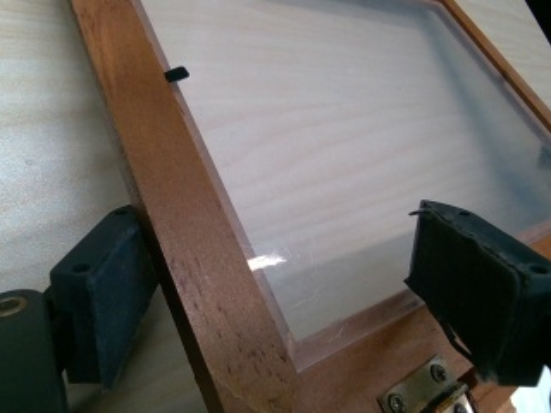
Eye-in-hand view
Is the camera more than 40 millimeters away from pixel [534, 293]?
yep
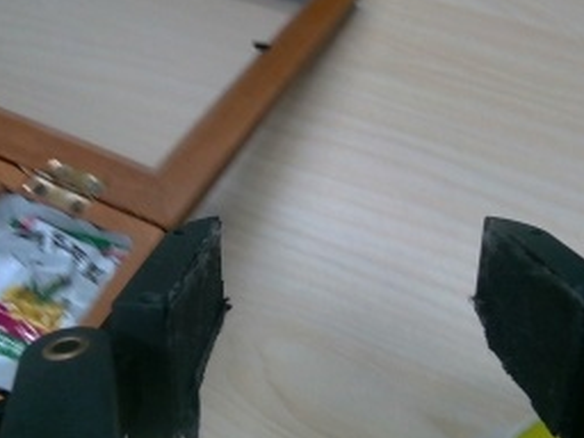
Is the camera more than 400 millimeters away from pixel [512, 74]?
nope
